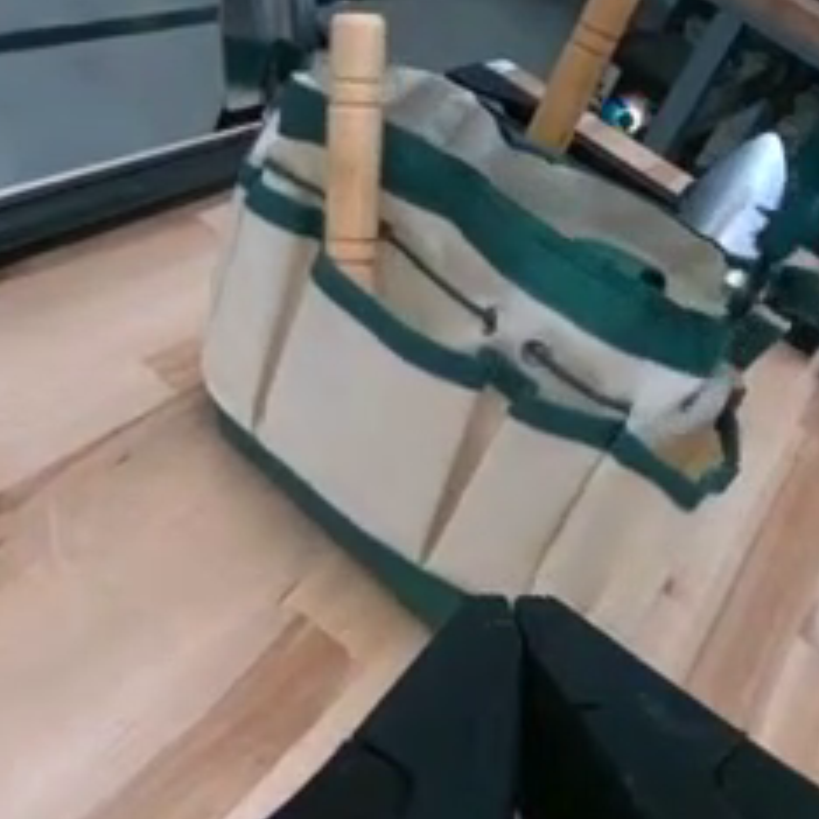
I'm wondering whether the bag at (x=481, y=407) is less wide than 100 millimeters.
No.
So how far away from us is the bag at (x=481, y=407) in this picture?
Roughly 0.390 meters.
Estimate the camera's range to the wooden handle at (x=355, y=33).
Roughly 0.364 meters.
